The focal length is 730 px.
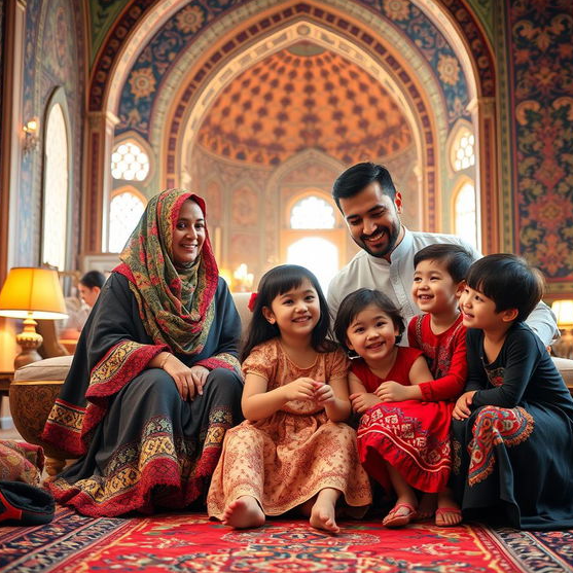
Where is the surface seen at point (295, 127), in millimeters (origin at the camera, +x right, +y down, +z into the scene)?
(199, -3412, 15591)

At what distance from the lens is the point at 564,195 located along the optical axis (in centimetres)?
886

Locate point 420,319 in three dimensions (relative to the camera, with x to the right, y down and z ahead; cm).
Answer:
(50, 12, 272)

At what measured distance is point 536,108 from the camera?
9071 millimetres

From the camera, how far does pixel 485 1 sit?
9.44 m

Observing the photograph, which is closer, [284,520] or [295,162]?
[284,520]

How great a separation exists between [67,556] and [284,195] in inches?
576

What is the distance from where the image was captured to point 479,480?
7.19ft

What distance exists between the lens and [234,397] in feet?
8.69

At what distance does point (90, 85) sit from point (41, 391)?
749 cm

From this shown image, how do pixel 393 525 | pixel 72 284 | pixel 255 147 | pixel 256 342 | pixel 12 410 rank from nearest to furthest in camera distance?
pixel 393 525
pixel 256 342
pixel 12 410
pixel 72 284
pixel 255 147

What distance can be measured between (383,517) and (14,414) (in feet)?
5.82

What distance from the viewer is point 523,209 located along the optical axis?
9.00 meters

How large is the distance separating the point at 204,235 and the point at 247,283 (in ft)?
33.9

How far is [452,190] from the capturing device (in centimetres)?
1111

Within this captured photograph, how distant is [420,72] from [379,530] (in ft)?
31.7

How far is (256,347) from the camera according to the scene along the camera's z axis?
8.73 ft

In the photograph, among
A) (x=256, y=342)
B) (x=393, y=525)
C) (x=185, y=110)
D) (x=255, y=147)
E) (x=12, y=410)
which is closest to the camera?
(x=393, y=525)

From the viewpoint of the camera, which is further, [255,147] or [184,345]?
[255,147]

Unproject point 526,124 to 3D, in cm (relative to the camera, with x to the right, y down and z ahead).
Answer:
(300, -202, 909)

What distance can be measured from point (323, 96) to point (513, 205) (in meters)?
7.02

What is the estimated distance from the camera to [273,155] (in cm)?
1594

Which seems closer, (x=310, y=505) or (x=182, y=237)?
(x=310, y=505)
